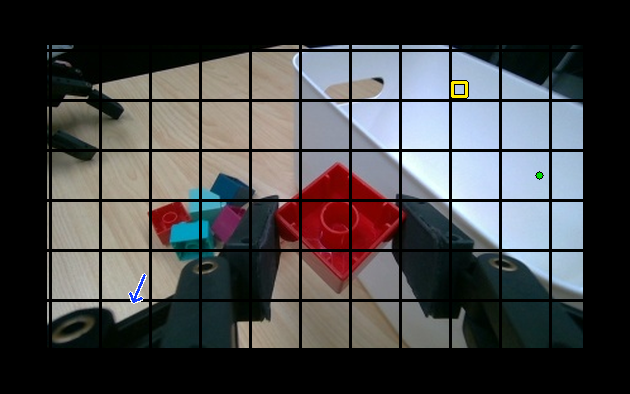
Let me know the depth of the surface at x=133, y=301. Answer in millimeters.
The surface at x=133, y=301 sits about 225mm away.
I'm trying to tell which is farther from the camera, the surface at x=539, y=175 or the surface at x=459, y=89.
The surface at x=459, y=89 is deeper.
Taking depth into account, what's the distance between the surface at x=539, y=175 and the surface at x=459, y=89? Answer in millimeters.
That's roughly 113mm.
